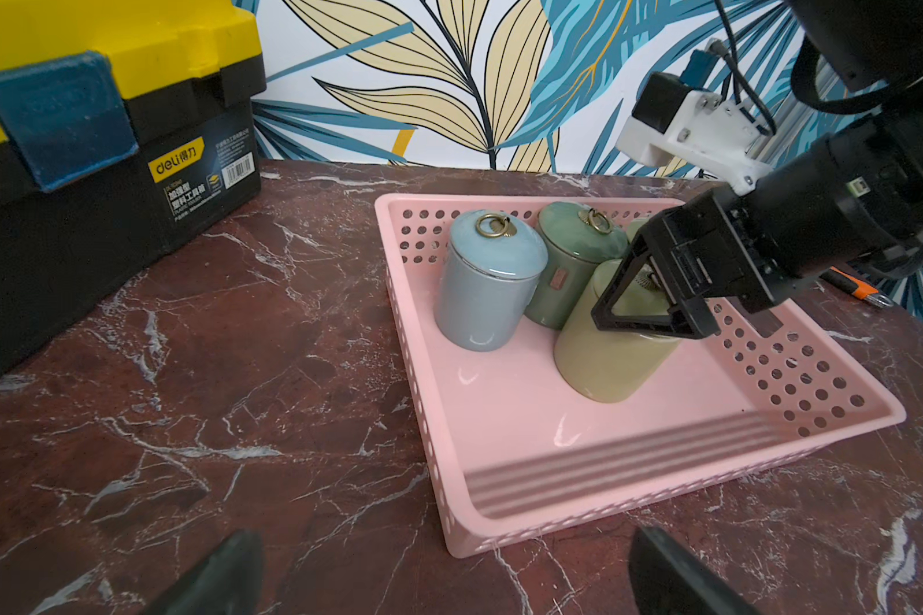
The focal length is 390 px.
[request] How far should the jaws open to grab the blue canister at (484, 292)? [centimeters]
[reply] Somewhere near 7.4 centimeters.
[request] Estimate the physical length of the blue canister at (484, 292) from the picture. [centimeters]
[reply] I'd put the blue canister at (484, 292) at 11.0 centimeters.
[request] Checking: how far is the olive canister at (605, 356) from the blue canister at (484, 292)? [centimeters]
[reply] roughly 10.6 centimeters
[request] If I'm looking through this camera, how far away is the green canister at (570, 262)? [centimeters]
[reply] Approximately 32.4 centimeters.
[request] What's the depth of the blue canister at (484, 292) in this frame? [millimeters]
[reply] 293 millimeters, roughly.
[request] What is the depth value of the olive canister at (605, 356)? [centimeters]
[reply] Roughly 30.2 centimeters.
